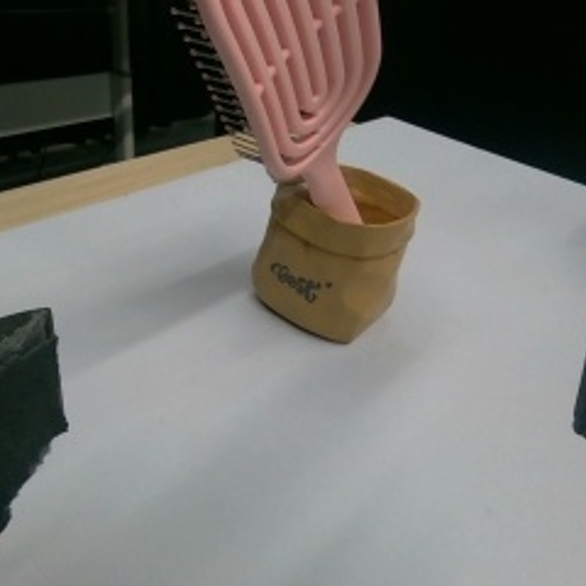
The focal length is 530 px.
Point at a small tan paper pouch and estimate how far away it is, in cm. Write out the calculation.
Position in the image: (335, 260)
Edge pixels: (268, 231), (396, 270)
Size in the image = sqrt((396 - 268)^2 + (270 - 231)^2) = 134 px
Physical size ≈ 7.3 cm
Distance from the camera = focal length * physical size / size in the image = 530 * 7.3 / 134 = 28.9 cm
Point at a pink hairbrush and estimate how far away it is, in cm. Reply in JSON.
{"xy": [291, 74], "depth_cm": 20.0}
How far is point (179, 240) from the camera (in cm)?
37.5
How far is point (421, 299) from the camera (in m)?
0.349
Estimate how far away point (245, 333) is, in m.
0.302
